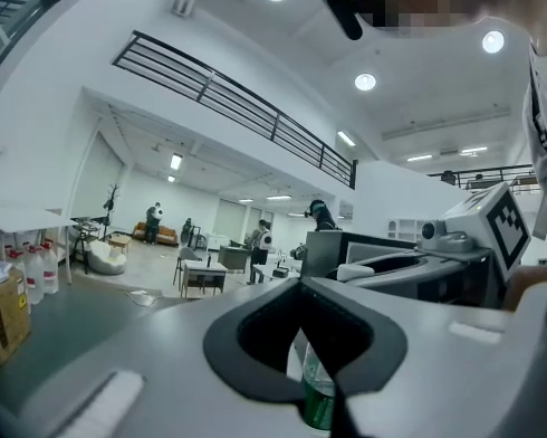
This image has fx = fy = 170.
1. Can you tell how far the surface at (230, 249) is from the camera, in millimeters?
around 5187 mm
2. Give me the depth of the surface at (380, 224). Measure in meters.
around 3.849 m
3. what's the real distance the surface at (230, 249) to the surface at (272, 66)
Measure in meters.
around 5.155 m
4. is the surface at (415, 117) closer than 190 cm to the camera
no
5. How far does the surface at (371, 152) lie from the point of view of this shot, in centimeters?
around 567.5 cm
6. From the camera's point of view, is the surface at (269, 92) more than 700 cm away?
no
